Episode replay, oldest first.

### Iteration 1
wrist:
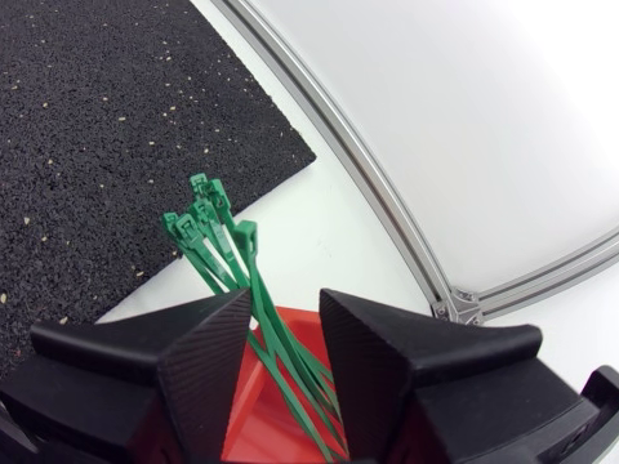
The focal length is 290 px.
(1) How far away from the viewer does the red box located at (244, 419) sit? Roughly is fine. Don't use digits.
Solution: eleven centimetres

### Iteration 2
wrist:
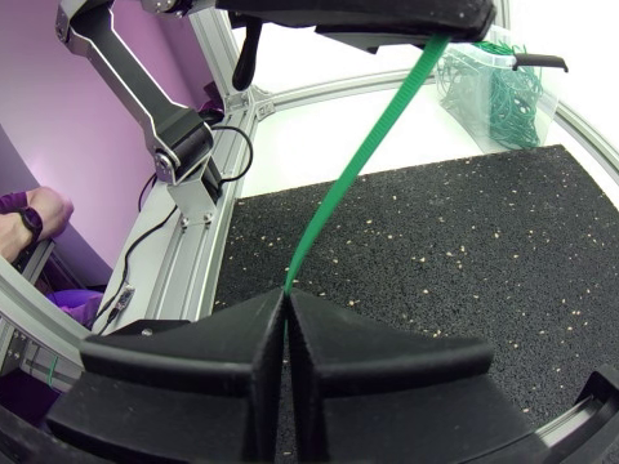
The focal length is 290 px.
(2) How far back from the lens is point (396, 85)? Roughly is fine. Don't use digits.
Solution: sixty-four centimetres
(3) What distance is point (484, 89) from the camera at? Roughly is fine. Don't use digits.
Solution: thirty-three centimetres
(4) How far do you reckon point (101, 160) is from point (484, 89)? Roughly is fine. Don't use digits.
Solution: one hundred seventy-three centimetres

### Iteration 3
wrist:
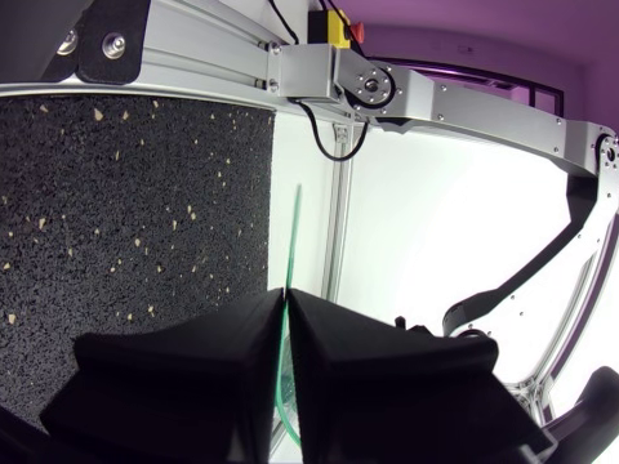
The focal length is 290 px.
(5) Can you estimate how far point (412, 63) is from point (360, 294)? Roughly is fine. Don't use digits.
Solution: two hundred forty-five centimetres
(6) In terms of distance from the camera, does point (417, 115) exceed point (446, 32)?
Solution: no

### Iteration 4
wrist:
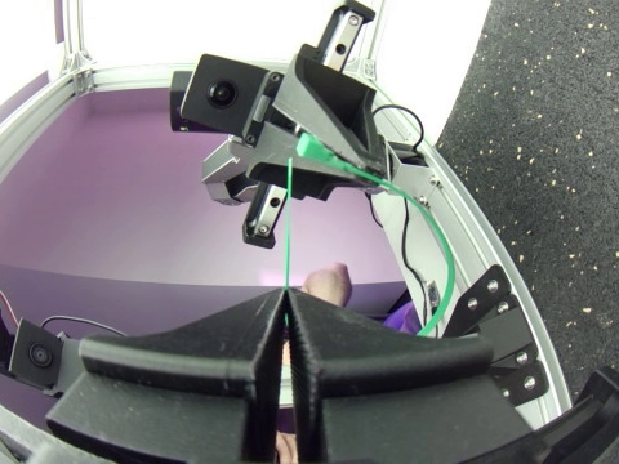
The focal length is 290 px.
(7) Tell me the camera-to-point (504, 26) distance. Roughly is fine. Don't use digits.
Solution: twenty-four centimetres
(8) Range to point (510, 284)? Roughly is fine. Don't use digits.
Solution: twenty-six centimetres
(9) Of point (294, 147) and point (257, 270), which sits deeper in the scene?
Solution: point (257, 270)
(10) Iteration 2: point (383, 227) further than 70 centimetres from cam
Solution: no
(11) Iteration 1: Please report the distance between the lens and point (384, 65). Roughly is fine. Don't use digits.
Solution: thirty-seven centimetres

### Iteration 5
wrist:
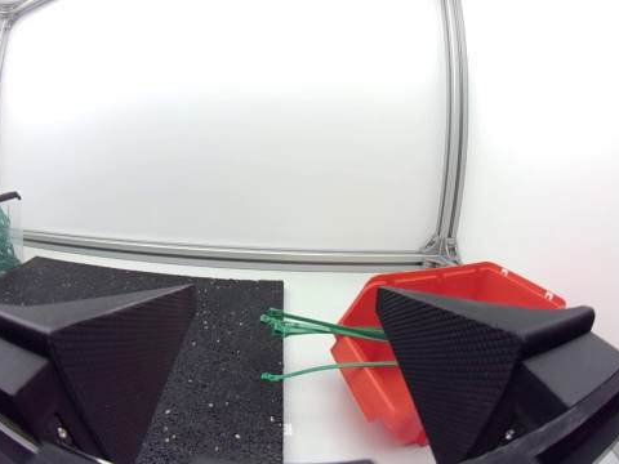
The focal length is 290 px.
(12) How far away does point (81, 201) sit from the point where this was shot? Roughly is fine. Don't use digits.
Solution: fifty-eight centimetres
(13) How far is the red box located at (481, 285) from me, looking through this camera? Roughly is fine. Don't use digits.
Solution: thirty-four centimetres
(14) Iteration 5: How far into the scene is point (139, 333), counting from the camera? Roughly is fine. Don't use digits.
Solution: six centimetres
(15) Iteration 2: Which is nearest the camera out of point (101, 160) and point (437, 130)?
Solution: point (437, 130)
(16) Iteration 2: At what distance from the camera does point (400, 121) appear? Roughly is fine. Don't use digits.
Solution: fifty-three centimetres
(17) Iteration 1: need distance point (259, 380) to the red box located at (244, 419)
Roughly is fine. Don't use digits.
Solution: two centimetres
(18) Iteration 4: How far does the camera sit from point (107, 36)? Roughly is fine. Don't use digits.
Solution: forty-seven centimetres
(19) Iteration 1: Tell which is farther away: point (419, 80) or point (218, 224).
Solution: point (419, 80)
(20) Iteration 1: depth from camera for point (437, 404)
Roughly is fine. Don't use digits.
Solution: four centimetres
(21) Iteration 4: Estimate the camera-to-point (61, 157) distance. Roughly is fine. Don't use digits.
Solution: one hundred seventy centimetres
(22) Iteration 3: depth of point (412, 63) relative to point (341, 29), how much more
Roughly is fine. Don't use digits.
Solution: one hundred ninety-one centimetres
